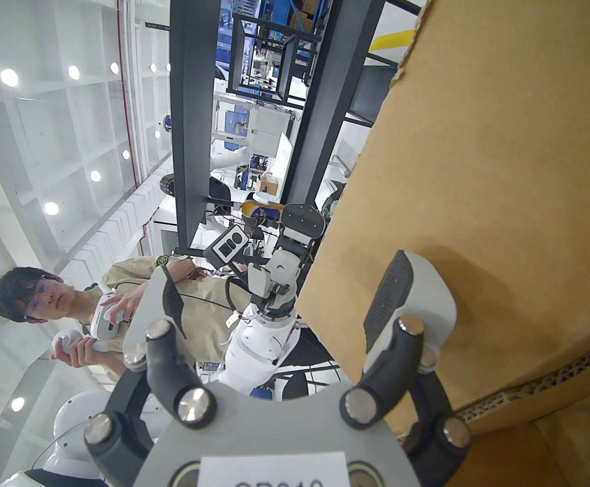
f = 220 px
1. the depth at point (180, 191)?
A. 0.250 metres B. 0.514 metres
B
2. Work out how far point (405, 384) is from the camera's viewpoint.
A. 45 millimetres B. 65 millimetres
B
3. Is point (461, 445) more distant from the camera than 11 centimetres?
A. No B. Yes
A
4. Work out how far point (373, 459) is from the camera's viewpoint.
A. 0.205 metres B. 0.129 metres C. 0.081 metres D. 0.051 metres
D
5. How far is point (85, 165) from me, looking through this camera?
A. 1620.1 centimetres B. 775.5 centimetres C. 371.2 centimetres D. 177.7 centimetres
C
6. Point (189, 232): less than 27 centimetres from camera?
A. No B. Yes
A
